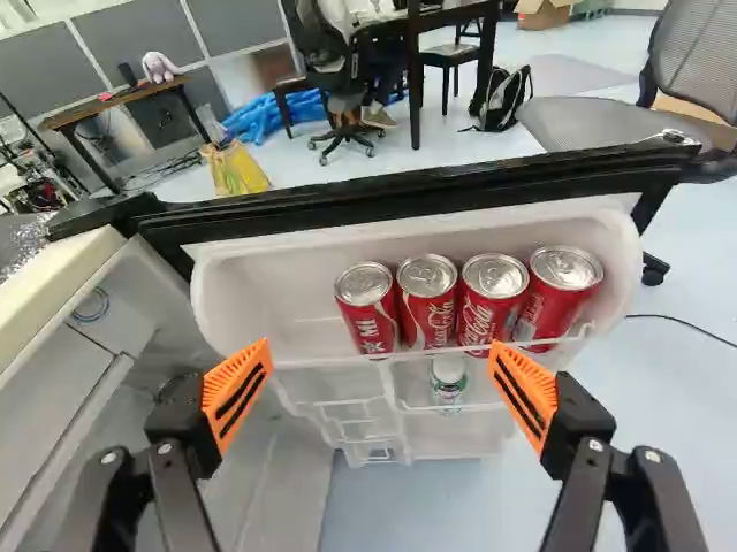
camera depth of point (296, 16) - 1.66 m.
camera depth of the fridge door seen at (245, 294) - 0.29 m.
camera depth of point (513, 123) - 2.18 m.
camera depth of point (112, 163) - 2.53 m.
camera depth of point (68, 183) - 2.04 m.
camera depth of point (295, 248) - 0.25 m.
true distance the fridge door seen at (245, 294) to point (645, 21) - 7.69 m.
